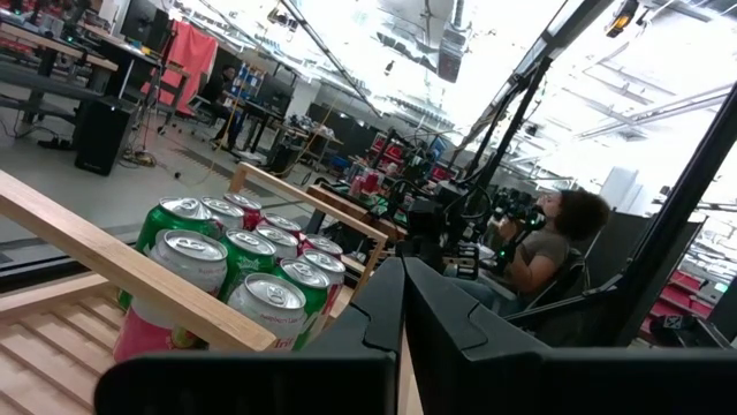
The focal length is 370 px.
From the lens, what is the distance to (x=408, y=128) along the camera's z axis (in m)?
5.592

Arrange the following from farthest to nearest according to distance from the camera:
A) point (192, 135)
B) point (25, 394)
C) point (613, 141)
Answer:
1. point (192, 135)
2. point (613, 141)
3. point (25, 394)

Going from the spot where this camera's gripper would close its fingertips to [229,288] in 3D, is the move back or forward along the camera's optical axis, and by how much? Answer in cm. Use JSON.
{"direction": "forward", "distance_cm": 24.8}

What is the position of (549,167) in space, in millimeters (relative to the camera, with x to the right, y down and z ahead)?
(2440, -587, 5062)

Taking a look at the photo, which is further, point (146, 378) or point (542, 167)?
point (542, 167)

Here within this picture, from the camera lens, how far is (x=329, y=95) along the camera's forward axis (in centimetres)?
570.2

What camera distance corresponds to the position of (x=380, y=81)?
5513 millimetres

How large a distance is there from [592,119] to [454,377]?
566.1cm

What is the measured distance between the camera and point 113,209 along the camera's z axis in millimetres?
2612

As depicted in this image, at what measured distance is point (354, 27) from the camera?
5.398 metres

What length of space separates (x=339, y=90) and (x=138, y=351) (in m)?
5.679

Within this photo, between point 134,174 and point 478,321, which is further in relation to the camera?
point 134,174

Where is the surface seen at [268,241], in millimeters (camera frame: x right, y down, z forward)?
(-114, 34, 419)

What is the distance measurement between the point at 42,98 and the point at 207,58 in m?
2.769

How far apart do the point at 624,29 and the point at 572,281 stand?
8.010 feet

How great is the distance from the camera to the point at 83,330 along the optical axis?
1.119 ft

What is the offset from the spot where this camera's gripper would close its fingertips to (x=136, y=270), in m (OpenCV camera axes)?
(-0.127, 0.011, 0.075)

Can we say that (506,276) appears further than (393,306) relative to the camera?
Yes

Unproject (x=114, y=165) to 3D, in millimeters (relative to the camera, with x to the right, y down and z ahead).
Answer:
(-2211, -391, 3188)

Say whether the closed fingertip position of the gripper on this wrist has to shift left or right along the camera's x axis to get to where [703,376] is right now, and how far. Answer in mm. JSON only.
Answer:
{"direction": "right", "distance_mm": 22}

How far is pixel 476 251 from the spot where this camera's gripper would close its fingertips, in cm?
50.1

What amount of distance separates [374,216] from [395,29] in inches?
170.95

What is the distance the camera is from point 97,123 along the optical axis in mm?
3007

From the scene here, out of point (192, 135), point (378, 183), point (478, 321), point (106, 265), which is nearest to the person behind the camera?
point (478, 321)

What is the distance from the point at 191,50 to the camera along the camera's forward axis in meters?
5.449

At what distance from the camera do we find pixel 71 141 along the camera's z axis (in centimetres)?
321.1

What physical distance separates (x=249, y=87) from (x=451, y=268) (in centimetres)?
568.5
